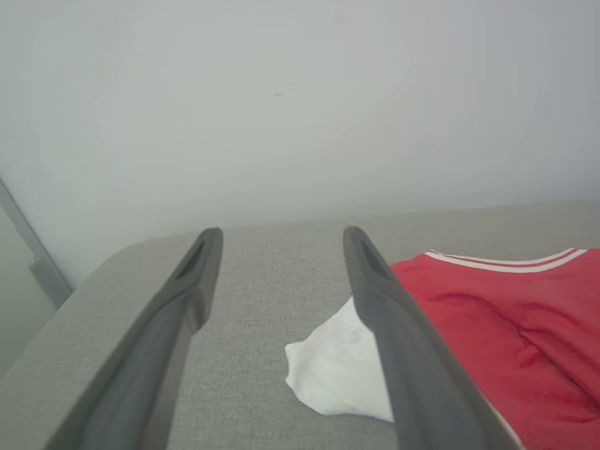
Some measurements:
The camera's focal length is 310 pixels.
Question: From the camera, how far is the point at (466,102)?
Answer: Approx. 49.8 centimetres

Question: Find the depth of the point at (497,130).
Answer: Approx. 52.1 centimetres

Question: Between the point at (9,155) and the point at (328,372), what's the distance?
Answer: Approx. 73.6 centimetres

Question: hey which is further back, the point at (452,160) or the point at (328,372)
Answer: The point at (452,160)

